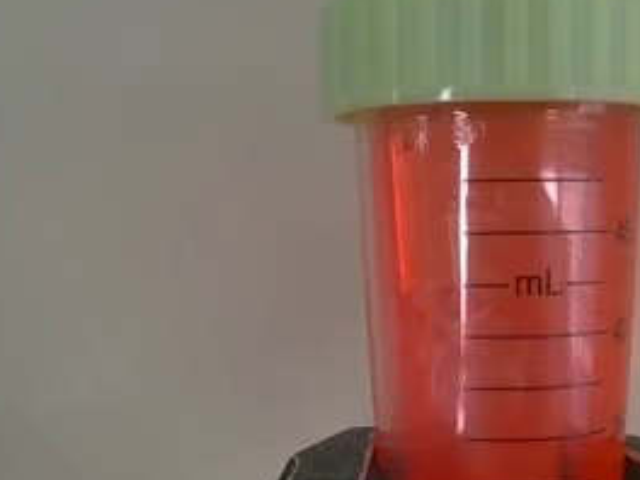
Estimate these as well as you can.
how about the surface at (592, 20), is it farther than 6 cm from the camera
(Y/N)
Y
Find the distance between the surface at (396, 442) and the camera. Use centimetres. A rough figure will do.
9 cm
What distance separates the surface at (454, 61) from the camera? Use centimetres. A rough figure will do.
8 cm
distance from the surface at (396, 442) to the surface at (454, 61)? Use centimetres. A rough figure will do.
3 cm
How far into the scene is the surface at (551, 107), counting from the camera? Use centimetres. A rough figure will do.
8 cm
